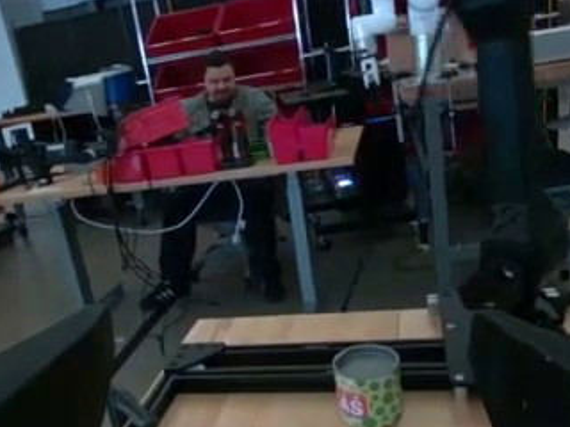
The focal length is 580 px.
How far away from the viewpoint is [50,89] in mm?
5047

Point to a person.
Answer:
[219, 82]

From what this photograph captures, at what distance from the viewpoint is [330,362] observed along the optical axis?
0.65m

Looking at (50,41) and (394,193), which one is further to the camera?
(50,41)

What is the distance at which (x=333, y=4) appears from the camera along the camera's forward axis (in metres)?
3.74

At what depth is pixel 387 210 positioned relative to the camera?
3.55 metres

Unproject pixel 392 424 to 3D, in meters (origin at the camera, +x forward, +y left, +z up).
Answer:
(0.543, -0.102, -0.200)

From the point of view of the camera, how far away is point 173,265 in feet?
9.94

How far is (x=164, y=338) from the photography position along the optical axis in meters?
2.65

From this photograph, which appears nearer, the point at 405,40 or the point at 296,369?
the point at 296,369

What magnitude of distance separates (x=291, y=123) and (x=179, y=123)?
46.3cm

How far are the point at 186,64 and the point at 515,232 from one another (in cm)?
366.5

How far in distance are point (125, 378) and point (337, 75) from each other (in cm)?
224.8

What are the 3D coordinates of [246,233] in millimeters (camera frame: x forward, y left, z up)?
(2674, 180, -97)

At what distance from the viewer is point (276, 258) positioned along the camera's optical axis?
286.8 centimetres

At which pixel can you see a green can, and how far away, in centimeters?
(367,386), 52.9 centimeters

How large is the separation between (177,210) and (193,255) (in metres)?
0.45

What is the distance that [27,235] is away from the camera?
15.697 feet

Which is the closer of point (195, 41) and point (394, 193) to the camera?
point (394, 193)
